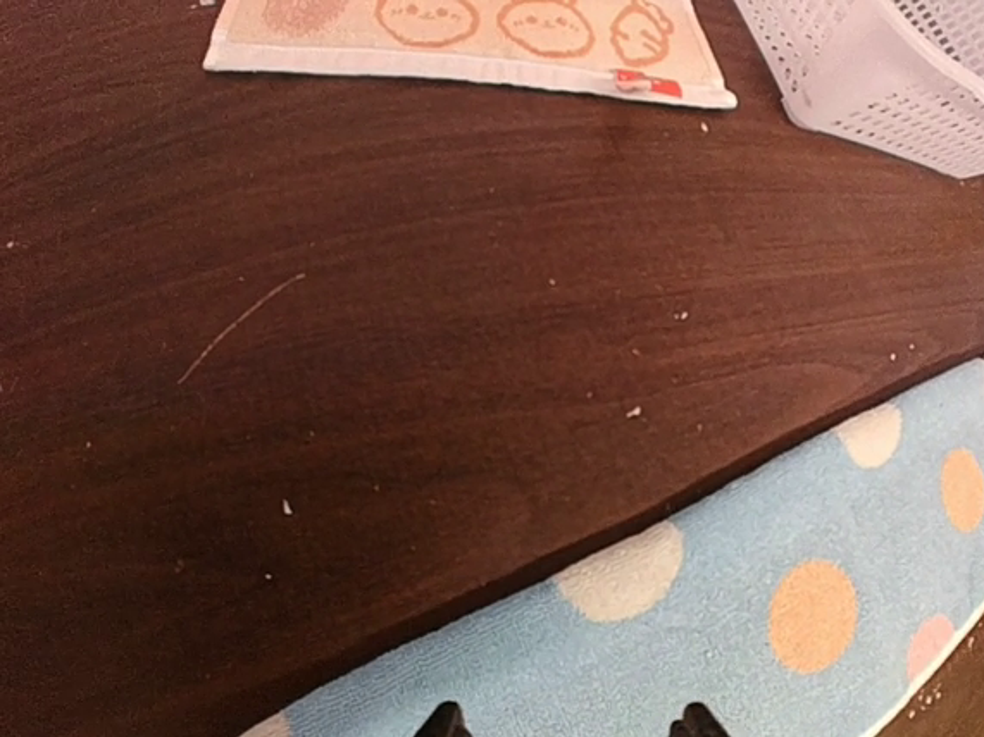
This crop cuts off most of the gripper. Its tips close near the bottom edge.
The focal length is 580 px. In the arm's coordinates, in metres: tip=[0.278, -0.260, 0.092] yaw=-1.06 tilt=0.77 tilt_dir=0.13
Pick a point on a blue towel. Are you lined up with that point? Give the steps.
Blue towel: pixel (795, 603)
Spot straight below the gripper: (488, 675)
Error right in the picture: about 0.118 m
Error up in the picture: about 0.018 m
Picture right, in the arm's axes = (cos(yaw), sin(yaw)) = (cos(-1.06), sin(-1.06)) = (0.489, -0.872)
Picture up, in the arm's axes = (-sin(yaw), cos(yaw)) = (0.872, 0.489)
Move = error right * picture right + error up * picture up = 0.118 * (0.489, -0.872) + 0.018 * (0.872, 0.489) = (0.073, -0.094) m
New position = tip + move = (0.278, -0.260) + (0.073, -0.094) = (0.351, -0.354) m
Distance to move = sqrt(0.073^2 + (-0.094)^2) = 0.119 m
Lined up (within 0.02 m)? 0.119 >= 0.02, so no
